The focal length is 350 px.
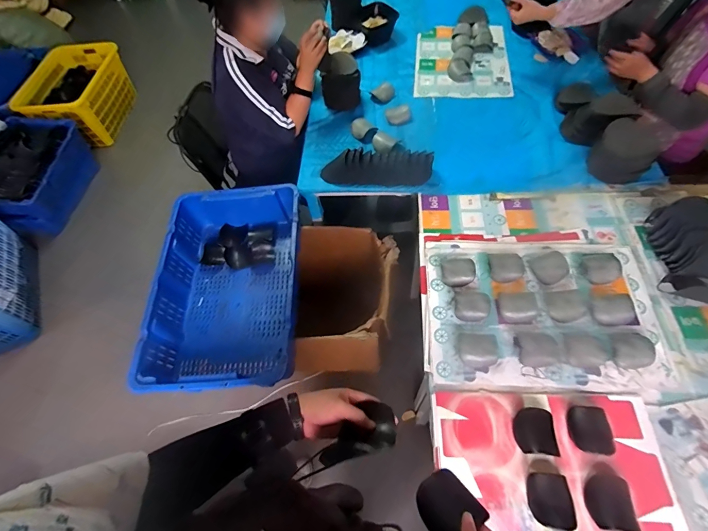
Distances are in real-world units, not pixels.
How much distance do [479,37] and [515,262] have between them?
1.237 metres

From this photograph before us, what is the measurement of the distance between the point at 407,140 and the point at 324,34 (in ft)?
1.531

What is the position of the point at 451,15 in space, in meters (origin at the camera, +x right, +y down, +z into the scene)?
(0.506, -1.293, 1.821)

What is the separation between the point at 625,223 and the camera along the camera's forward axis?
1.087 meters

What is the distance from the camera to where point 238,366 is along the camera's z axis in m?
1.090

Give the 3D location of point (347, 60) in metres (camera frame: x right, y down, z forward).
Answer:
(-0.025, -0.793, 1.361)

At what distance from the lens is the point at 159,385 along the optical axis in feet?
3.135

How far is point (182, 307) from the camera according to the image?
1.213 meters

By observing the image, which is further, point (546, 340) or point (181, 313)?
point (181, 313)

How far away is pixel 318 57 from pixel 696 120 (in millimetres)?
1370

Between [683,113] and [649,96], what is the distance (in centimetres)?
12.6

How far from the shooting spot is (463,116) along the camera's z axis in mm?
1358

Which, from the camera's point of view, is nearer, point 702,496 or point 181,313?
point 702,496

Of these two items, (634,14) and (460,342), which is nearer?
(460,342)

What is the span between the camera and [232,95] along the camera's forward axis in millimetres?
1336

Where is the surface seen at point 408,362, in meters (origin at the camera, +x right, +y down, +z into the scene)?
(0.253, 0.449, 1.635)

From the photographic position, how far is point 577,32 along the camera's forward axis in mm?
1535

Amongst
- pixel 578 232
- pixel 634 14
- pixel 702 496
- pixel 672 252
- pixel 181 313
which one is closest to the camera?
pixel 702 496

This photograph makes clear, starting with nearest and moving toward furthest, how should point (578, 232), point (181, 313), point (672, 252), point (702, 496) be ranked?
point (702, 496) < point (672, 252) < point (578, 232) < point (181, 313)

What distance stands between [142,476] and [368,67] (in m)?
1.651

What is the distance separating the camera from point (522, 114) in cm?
134.5

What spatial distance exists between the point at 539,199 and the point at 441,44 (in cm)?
96.9

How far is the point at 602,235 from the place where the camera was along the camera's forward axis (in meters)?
1.049
